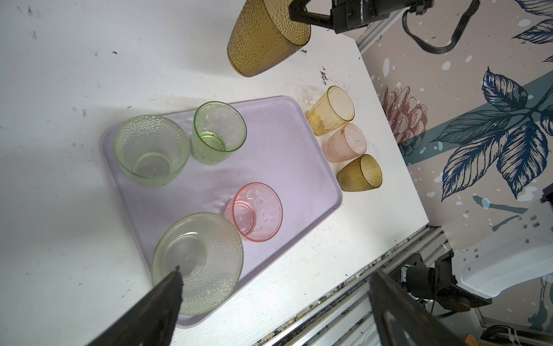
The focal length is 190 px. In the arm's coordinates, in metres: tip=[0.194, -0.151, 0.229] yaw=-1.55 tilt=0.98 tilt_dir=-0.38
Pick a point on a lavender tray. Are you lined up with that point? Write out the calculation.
Lavender tray: at (284, 150)
Going straight down, the gripper lands at: (193, 268)
Gap right in the image: about 0.153 m
Gap up in the image: about 0.209 m
Image right, in the arm's axes = (cos(yaw), sin(yaw)) = (cos(-1.55), sin(-1.55)) = (0.021, -1.000)
Image up, in the arm's axes = (-sin(yaw), cos(yaw)) = (1.000, 0.021)
Move = gap right * image right + gap up * image up = 0.153 * (0.021, -1.000) + 0.209 * (1.000, 0.021) = (0.212, -0.149) m
New position = tip + move = (0.194, -0.151) + (0.212, -0.149) = (0.406, -0.300) m
Distance to move = sqrt(0.212^2 + (-0.149)^2) = 0.259 m
Lined up (within 0.02 m)? 0.259 >= 0.02, so no
